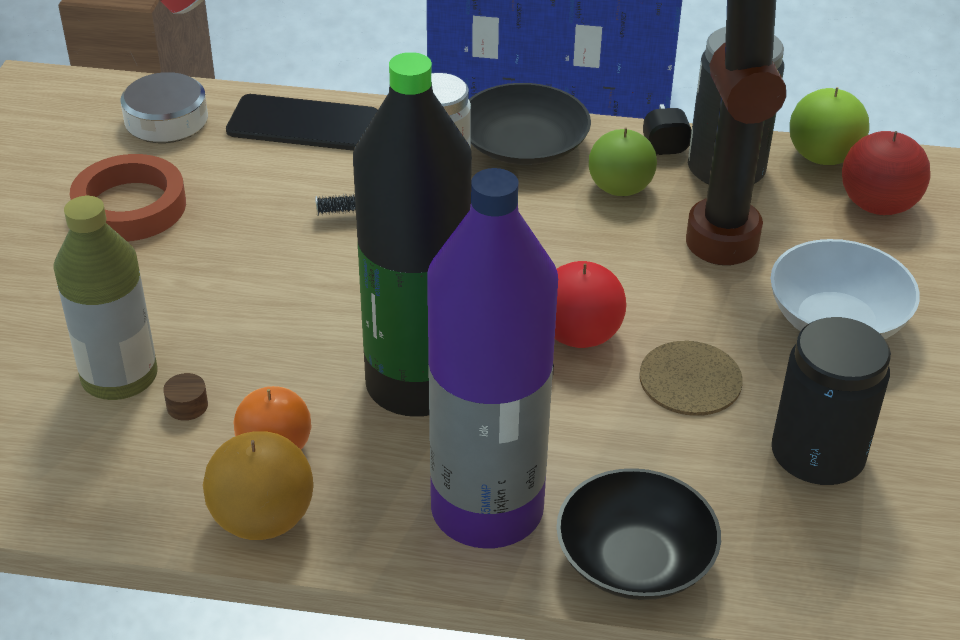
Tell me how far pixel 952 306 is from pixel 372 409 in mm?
530

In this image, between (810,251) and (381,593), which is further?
(810,251)

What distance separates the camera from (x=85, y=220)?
1.123 meters

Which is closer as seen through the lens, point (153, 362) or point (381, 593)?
point (381, 593)

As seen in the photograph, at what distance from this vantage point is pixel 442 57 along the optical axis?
2599 mm

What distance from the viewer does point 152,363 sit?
123.5 cm

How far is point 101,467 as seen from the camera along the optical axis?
1172 mm

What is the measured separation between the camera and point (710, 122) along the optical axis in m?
1.405

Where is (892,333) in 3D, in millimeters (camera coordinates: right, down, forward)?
(348, 11, 1249)

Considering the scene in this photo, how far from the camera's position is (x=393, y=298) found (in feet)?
3.719

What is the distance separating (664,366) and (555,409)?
0.106 metres

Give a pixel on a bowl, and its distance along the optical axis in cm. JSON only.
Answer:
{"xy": [844, 285], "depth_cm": 133.3}

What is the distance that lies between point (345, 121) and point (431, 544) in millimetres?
554

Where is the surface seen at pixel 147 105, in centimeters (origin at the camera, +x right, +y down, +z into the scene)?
(-33.4, -21.5, 148.5)

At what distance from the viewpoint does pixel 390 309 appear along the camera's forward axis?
3.749 feet

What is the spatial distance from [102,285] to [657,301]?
0.487 m

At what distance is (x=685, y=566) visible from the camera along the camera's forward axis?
1.096 m

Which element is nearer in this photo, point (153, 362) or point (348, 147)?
point (153, 362)
